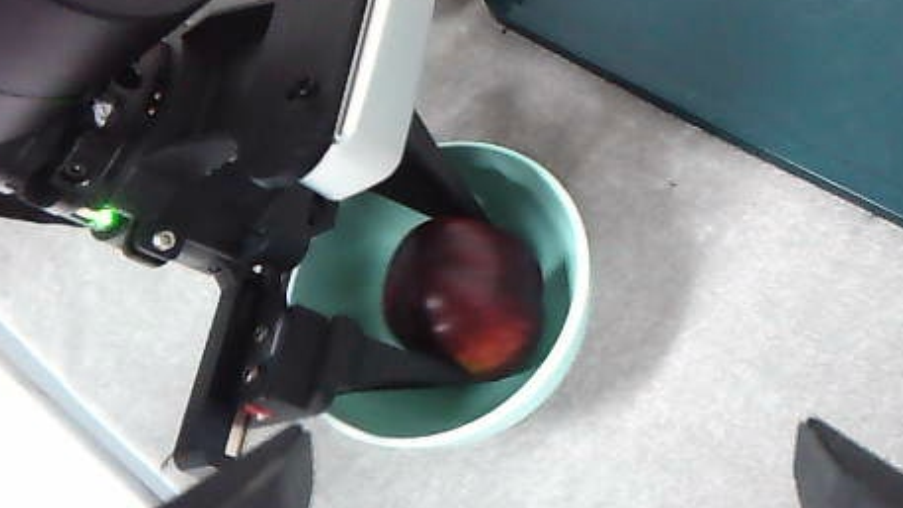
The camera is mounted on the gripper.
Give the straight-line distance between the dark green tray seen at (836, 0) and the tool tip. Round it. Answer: Close to 32 cm.
